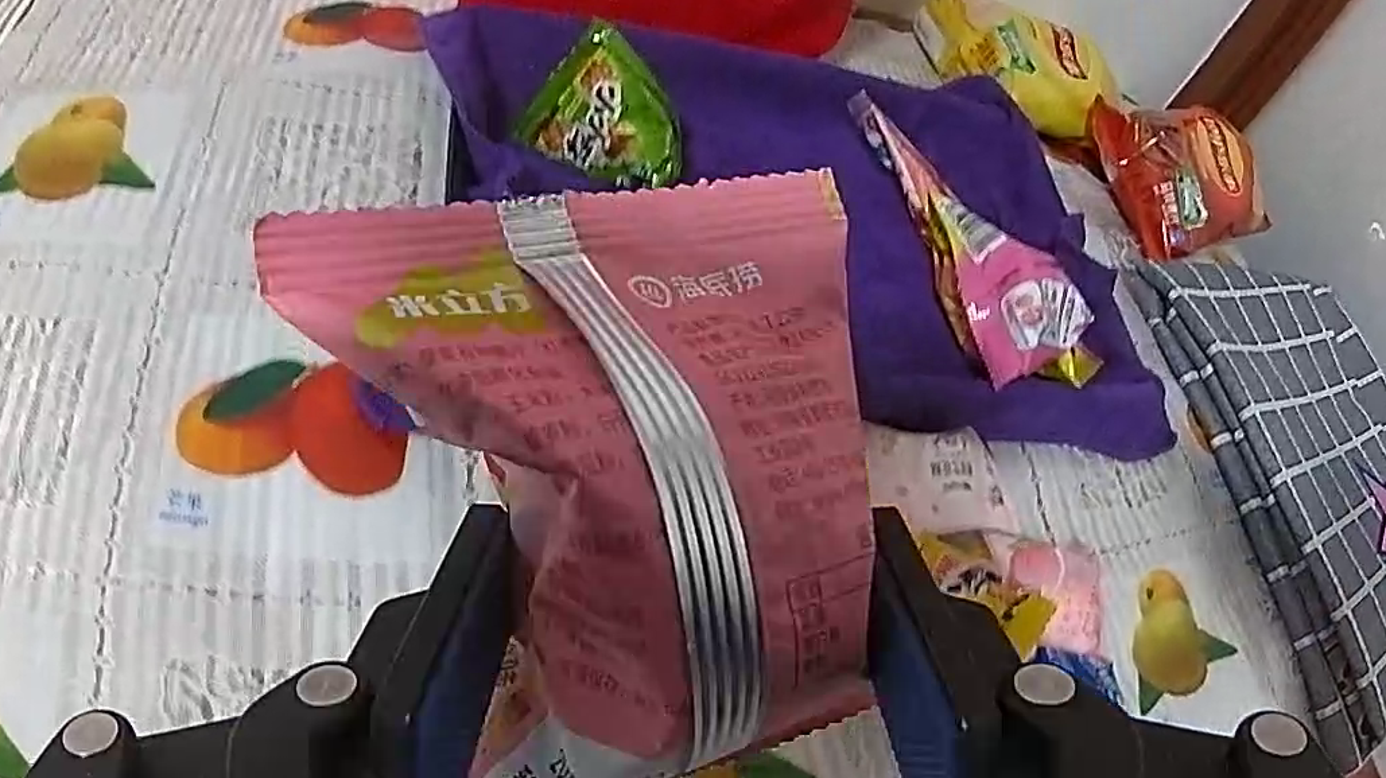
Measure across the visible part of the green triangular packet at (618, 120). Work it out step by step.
Actual size ≈ 5.5 cm
Endpoints: (581, 172), (654, 73)
Apparent size = √((654 − 581)² + (172 − 73)²) = 123 px
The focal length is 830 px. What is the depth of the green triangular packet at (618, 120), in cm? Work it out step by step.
Distance = focal length × actual size ÷ apparent size = 830 × 5.5 ÷ 123 = 37.1 cm
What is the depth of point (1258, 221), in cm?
54.9
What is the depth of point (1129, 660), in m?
0.30
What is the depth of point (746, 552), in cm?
8.4
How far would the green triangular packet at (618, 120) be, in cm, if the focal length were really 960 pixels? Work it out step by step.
Distance = focal length × actual size ÷ apparent size = 960 × 5.5 ÷ 123 = 42.9 cm
